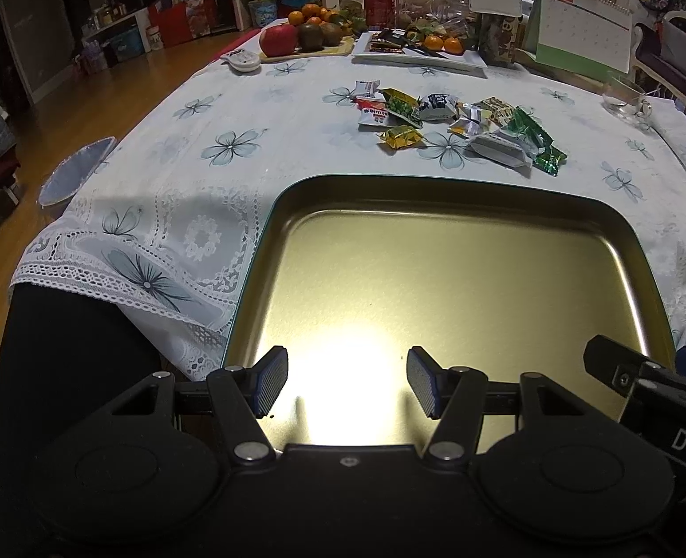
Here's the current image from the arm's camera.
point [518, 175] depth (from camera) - 12in
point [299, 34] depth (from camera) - 21in
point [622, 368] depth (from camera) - 4in
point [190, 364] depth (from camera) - 7in
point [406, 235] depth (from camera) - 10in
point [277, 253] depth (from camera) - 10in
